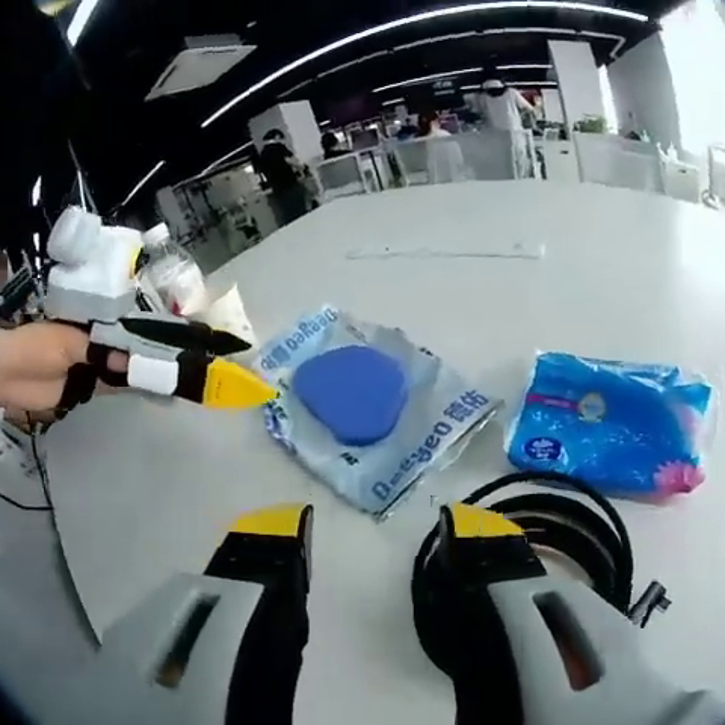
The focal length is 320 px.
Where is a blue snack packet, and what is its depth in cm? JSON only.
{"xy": [615, 423], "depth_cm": 15.0}
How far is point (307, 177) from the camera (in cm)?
301.1
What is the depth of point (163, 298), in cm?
30.3
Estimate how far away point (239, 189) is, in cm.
413.2
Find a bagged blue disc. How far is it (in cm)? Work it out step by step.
Pixel: (358, 396)
Edge pixels: (321, 422), (390, 356)
Size in pixels = sqrt((390 - 321)^2 + (422 - 356)^2) = 95 px
Actual size: about 7.4 cm
Depth = focal length * actual size / size in pixels = 320 * 7.4 / 95 = 24.9 cm
